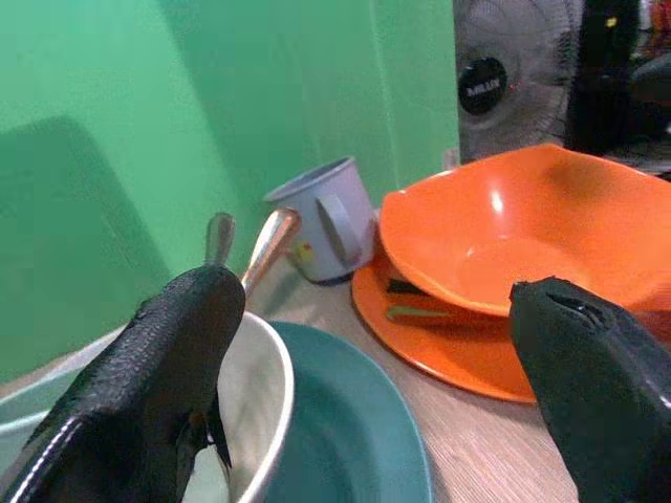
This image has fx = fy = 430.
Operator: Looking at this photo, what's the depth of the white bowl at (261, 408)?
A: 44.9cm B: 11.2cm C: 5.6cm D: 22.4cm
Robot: D
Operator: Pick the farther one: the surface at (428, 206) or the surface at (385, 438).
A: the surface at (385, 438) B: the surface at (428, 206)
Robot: B
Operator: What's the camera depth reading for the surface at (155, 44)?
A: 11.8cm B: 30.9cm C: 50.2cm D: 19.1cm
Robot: B
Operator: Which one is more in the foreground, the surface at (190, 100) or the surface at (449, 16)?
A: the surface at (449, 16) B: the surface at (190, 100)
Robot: B
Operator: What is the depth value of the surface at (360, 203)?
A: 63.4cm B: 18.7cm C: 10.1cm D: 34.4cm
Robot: D
